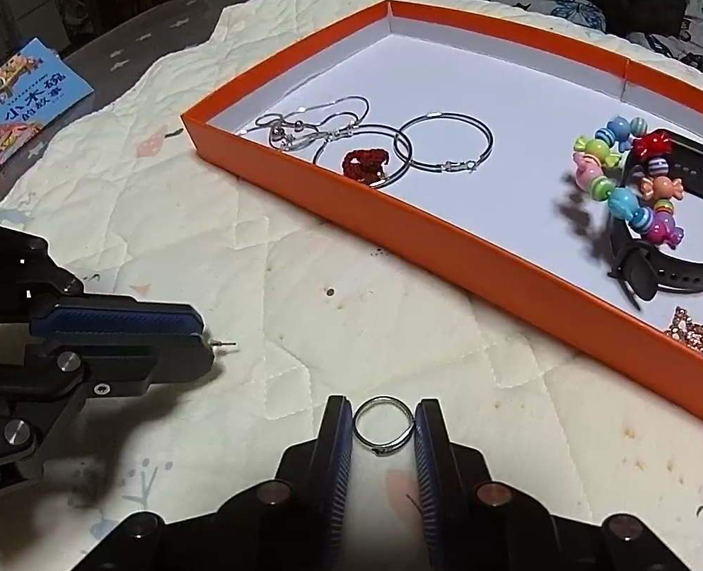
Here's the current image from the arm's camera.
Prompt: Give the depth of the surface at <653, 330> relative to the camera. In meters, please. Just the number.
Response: 0.097

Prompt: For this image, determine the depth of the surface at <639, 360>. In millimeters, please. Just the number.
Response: 108

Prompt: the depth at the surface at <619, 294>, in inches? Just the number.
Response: 5.5

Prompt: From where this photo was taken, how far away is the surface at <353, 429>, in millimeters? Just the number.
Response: 126

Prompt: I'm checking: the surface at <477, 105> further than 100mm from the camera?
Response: Yes.

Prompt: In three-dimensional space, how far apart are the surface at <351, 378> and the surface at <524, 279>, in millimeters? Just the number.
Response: 62

